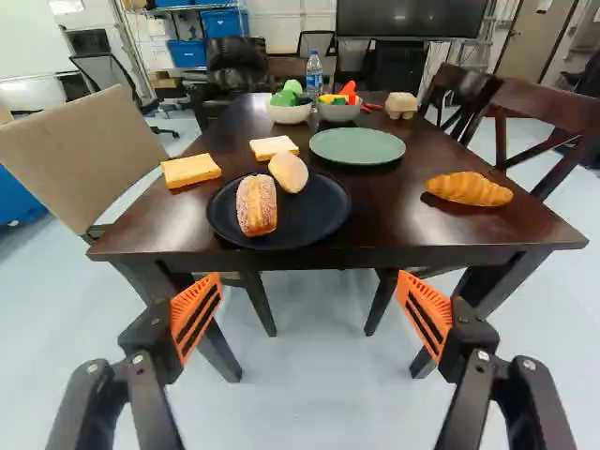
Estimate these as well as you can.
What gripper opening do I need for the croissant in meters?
0.057
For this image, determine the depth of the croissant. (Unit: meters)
0.373
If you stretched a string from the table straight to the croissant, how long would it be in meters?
0.137
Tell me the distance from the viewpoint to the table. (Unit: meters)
0.349
